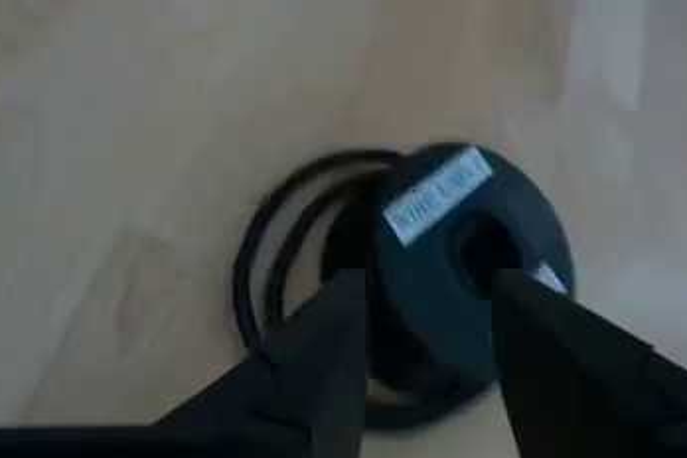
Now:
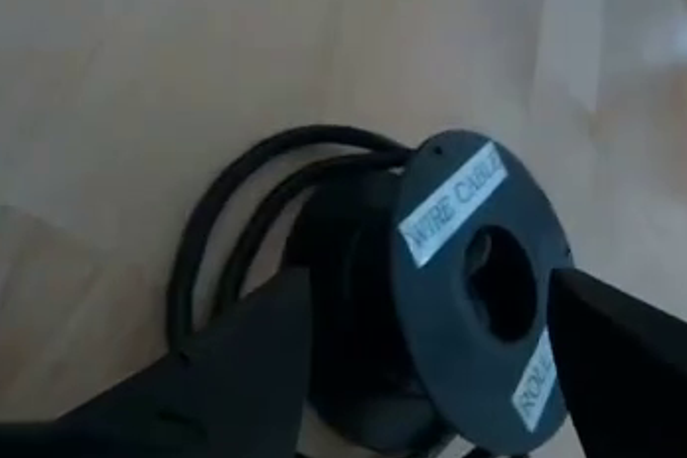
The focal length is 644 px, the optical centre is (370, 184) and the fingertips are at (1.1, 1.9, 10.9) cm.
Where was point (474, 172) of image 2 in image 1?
[457, 172]
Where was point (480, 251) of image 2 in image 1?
[466, 233]
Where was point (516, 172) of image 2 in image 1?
[503, 170]
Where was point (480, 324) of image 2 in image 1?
[466, 289]
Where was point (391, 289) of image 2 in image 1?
[380, 261]
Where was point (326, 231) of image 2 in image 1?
[350, 227]
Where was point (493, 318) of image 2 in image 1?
[477, 284]
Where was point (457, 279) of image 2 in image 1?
[444, 255]
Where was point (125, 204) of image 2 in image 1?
[202, 219]
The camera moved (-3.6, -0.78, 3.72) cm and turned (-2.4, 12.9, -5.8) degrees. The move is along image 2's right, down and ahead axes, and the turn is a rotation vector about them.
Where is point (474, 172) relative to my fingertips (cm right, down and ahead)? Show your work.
Match in image 1: (457, 172)
Lens distortion: small
With the camera's turn undone = (457, 172) rotated by (2.4, -12.9, 5.8) degrees = (314, 147)
Shift in x = 314 - 474 = -160 px
Pixels from centre = 314 - 370 = -56 px
Depth = (focal length * move right - pixels from centre * move ahead) / shift = (644 * (-3.6) - (-56) * 3.72) / (-160) = (-2318.4 - (-208.32)) / (-160) = -2110.08 / (-160) = 13.2 cm
Right of the camera = (x - centre x) * depth / focal length = (474 - 370) * 13.2 / 644 = 2.1 cm
Down from the camera = (y - centre y) * depth / focal length = (172 - 184) * 13.2 / 644 = -0.2 cm
From the fingertips = (right, down, depth) - fingertips = (2.1, -0.2, 13.2) - (1.1, 1.9, 10.9) = (1.0, -2.1, 2.3) cm
Between the fingers? no
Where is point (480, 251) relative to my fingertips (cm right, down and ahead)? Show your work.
Match in image 1: (466, 233)
Lens distortion: small
With the camera's turn undone = (466, 233) rotated by (2.4, -12.9, 5.8) degrees = (316, 208)
Shift in x = 316 - 480 = -164 px
Pixels from centre = 316 - 370 = -54 px
Depth = (focal length * move right - pixels from centre * move ahead) / shift = (644 * (-3.6) - (-54) * 3.72) / (-164) = (-2318.4 - (-200.88)) / (-164) = -2117.52 / (-164) = 12.9 cm
Right of the camera = (x - centre x) * depth / focal length = (480 - 370) * 12.9 / 644 = 2.2 cm
Down from the camera = (y - centre y) * depth / focal length = (251 - 184) * 12.9 / 644 = 1.3 cm
From the fingertips = (right, down, depth) - fingertips = (2.2, 1.3, 12.9) - (1.1, 1.9, 10.9) = (1.1, -0.6, 2.0) cm
Between the fingers? no
